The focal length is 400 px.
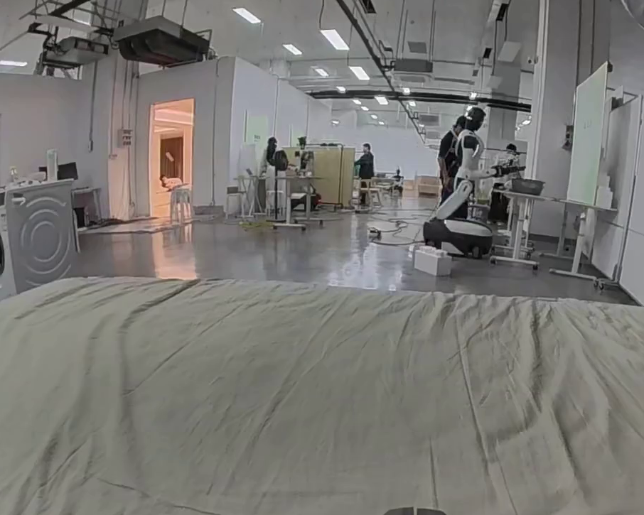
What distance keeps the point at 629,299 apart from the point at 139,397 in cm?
340.1

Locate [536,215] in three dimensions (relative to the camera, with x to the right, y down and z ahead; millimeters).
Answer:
(2771, -651, 4823)

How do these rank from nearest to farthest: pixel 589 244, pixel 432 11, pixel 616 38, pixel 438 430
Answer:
pixel 438 430 → pixel 589 244 → pixel 616 38 → pixel 432 11

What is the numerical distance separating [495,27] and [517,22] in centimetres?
42.2

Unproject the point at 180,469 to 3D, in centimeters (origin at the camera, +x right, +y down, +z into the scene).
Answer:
(-15.8, 20.8, 36.9)

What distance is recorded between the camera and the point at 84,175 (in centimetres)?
702.7

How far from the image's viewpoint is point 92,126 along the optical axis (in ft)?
22.628

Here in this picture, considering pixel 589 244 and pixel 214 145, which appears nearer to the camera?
pixel 589 244

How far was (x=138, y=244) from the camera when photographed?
17.135 ft

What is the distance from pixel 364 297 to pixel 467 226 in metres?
3.245

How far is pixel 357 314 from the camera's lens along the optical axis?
2.712ft

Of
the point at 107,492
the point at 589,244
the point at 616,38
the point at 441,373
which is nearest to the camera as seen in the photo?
the point at 107,492

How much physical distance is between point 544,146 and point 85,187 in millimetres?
7757

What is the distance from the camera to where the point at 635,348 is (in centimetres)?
60.9

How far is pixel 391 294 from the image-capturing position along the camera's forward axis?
0.973 metres

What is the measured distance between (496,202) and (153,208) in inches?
239.74

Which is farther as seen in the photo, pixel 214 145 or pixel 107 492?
pixel 214 145

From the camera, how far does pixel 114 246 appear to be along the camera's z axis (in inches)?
204.47

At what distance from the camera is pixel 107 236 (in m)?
6.089

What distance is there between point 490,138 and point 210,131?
4.963 m

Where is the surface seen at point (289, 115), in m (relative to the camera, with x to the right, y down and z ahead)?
(-0.713, -2.781, 7.753)

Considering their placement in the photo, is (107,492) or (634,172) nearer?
(107,492)

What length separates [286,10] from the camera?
22.452ft
